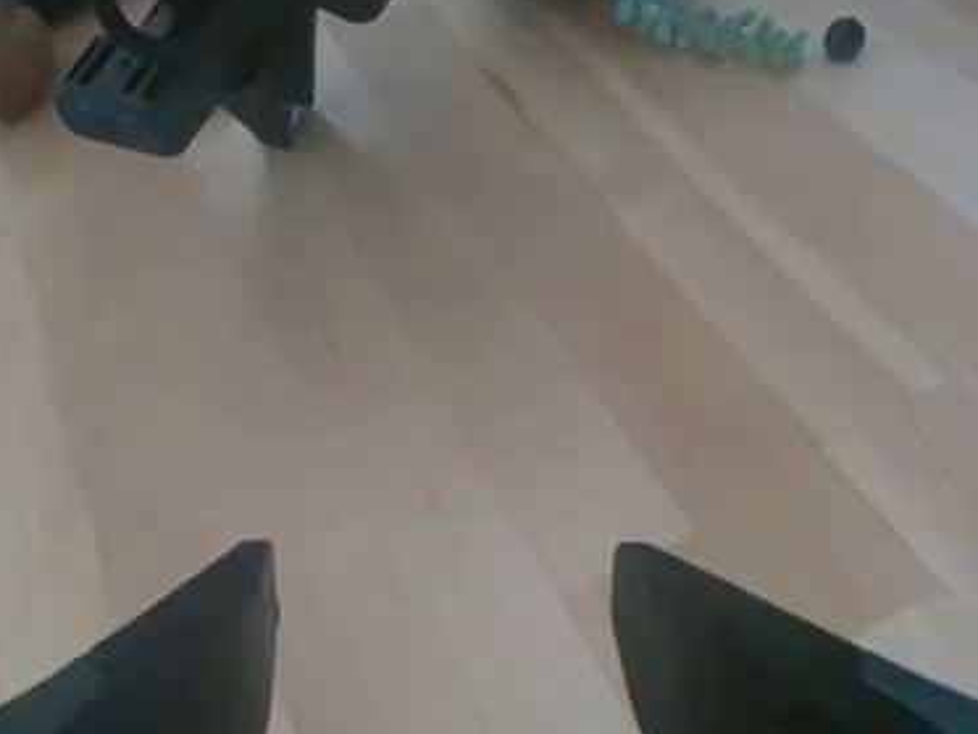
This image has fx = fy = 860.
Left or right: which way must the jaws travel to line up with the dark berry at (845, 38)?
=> right
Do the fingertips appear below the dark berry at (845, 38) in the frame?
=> yes
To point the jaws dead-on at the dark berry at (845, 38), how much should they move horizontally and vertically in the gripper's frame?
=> right by 0.177 m / up by 0.092 m
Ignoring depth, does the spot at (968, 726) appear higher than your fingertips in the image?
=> no
